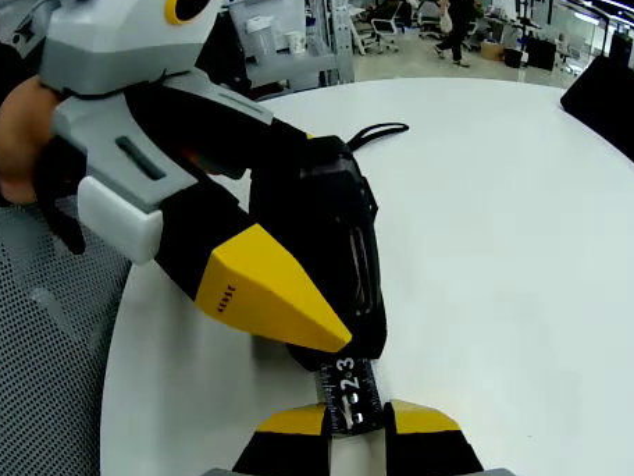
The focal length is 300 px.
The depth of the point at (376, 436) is 10.5cm.
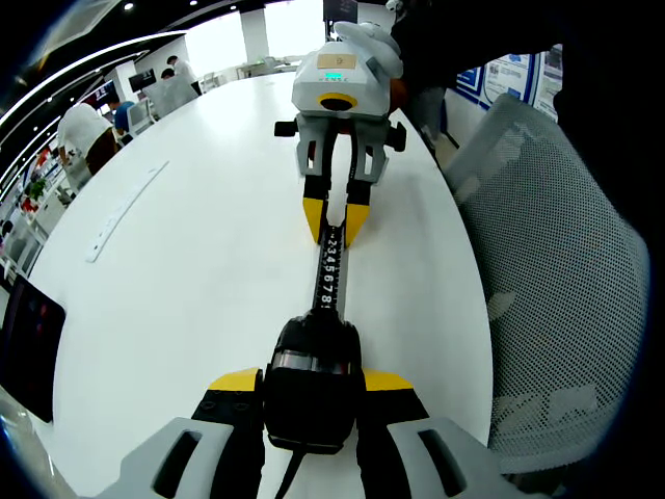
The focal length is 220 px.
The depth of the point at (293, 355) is 9.4cm.
